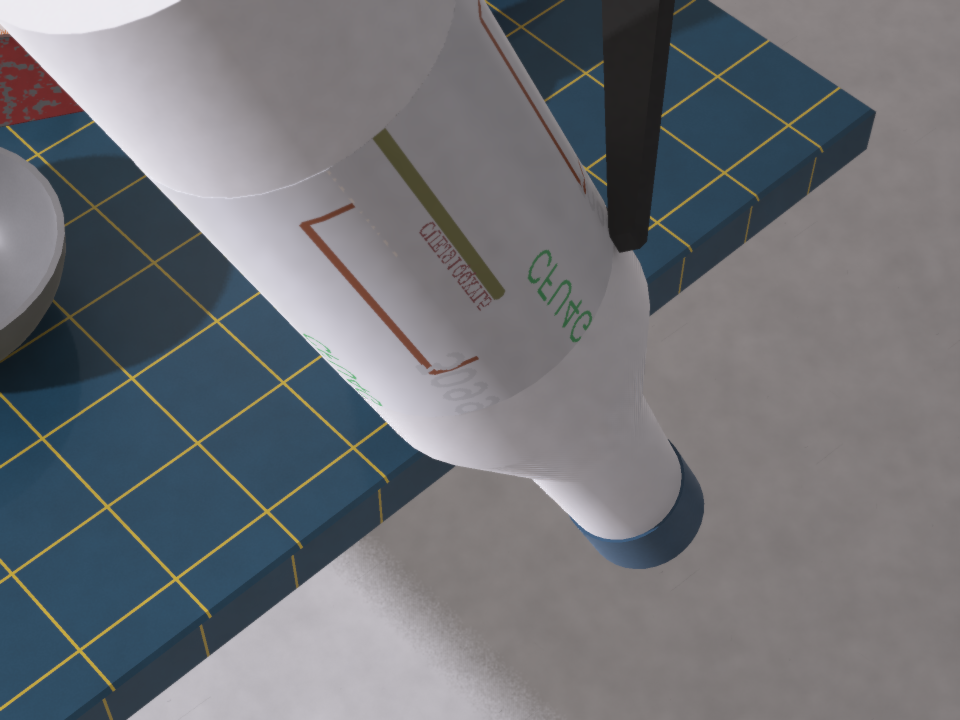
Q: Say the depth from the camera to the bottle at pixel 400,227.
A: The camera is 26.9cm from the bottle at pixel 400,227.
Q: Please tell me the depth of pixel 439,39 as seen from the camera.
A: It's 25.6cm away.
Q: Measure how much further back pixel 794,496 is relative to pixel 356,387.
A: About 123.7cm.
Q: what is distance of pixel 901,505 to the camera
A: Estimated at 155.5cm.
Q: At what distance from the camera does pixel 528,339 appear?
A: I'd estimate 30.5cm.
